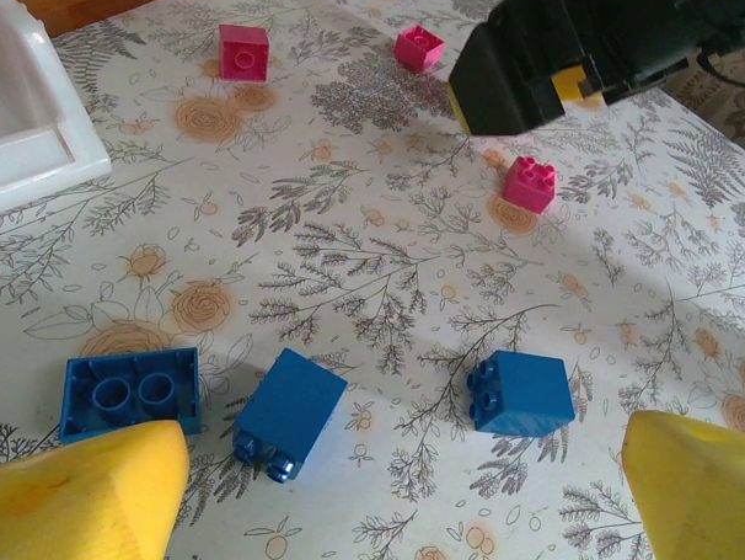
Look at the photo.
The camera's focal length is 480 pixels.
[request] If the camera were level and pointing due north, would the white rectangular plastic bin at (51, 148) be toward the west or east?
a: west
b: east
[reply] a
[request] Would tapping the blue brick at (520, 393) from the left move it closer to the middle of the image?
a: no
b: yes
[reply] a
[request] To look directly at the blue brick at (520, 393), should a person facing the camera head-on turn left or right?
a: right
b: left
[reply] b
